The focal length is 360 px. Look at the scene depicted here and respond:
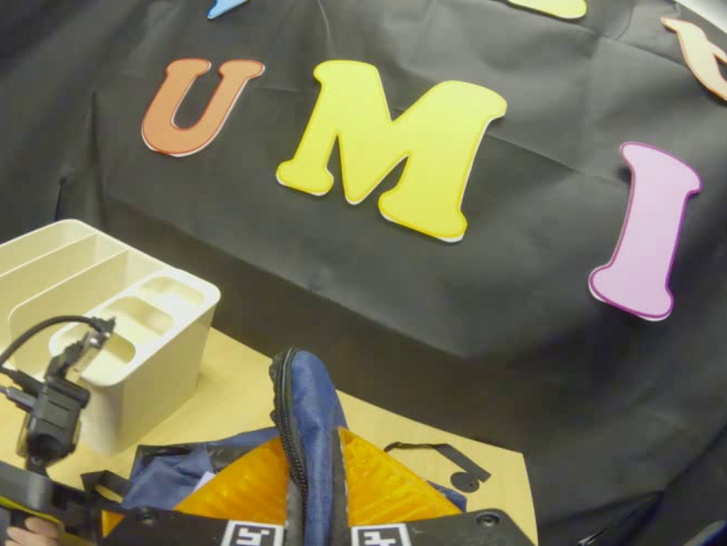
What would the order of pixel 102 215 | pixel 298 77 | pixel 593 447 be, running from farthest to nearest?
pixel 102 215
pixel 298 77
pixel 593 447

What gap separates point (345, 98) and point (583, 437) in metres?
0.818

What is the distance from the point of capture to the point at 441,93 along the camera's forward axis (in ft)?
1.761

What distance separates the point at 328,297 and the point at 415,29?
0.605 meters

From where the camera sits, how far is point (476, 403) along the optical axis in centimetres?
56.2

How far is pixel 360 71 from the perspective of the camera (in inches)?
22.88

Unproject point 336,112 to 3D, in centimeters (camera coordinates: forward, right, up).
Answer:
(60.1, -4.0, 33.1)

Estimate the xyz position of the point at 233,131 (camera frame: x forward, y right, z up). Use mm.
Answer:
(672, -259, 342)

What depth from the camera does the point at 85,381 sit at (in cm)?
23.9

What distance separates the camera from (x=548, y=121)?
488 millimetres

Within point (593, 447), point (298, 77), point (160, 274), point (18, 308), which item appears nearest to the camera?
point (18, 308)

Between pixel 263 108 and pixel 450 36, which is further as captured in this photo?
pixel 263 108

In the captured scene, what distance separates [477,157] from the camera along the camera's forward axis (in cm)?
52.8

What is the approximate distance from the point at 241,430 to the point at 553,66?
2.779 ft

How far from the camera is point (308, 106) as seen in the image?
2.036ft

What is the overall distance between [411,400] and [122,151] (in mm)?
938

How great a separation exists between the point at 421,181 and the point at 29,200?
103.9 cm

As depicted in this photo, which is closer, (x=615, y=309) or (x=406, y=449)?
(x=615, y=309)

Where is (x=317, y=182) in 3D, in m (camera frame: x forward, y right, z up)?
(0.619, -0.077, 0.183)

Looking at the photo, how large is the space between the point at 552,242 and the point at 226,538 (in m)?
0.548

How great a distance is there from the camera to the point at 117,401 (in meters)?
0.265

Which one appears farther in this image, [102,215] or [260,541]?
[102,215]

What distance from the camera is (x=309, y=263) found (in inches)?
24.27
